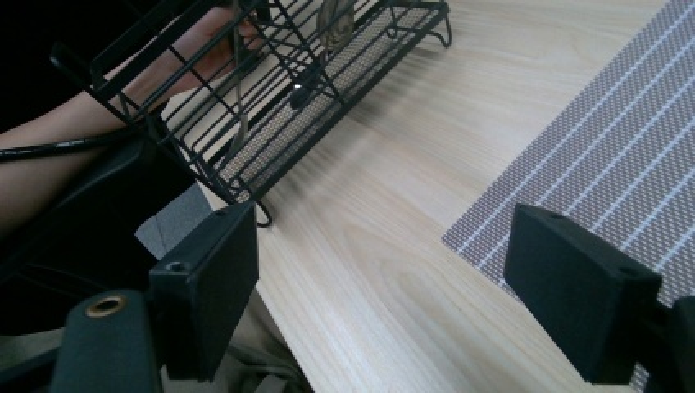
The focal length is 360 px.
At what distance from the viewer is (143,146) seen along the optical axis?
374 mm

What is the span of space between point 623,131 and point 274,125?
0.745ft

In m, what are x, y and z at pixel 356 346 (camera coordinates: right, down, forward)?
(0.005, 0.074, 0.176)

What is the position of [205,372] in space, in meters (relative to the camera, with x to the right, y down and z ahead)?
(-0.027, 0.034, 0.068)

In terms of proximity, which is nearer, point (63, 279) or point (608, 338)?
point (608, 338)

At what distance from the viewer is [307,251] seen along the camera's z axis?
22.5 centimetres

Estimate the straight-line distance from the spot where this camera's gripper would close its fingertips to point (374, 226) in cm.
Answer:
9.9

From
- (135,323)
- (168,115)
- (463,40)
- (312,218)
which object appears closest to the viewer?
(135,323)

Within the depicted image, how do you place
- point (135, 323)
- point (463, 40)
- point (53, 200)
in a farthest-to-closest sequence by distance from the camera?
point (53, 200), point (463, 40), point (135, 323)

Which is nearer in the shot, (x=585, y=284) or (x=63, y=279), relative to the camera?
(x=585, y=284)

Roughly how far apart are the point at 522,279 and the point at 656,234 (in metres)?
0.09

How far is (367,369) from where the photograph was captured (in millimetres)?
167

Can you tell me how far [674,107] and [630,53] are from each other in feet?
0.15

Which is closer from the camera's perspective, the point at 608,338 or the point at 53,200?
the point at 608,338

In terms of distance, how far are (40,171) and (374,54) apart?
340mm

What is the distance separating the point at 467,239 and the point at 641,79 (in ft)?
0.40

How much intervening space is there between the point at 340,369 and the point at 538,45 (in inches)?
9.01

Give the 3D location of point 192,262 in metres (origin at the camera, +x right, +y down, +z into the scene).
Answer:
(-0.029, 0.013, 0.068)

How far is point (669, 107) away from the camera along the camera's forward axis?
0.17 m

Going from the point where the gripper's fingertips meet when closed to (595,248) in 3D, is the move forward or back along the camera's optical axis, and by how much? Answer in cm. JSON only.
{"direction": "back", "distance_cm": 3.9}

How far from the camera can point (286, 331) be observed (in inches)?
7.86

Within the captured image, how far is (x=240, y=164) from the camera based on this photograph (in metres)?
0.29

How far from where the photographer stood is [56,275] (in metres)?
0.47

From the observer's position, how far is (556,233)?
0.261 feet

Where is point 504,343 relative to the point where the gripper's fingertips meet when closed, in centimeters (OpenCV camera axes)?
(5.6, 5.4, 3.4)

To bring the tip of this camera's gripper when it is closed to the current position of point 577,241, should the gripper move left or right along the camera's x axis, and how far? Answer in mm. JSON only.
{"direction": "right", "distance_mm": 40}

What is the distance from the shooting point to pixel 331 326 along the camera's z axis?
0.618 ft
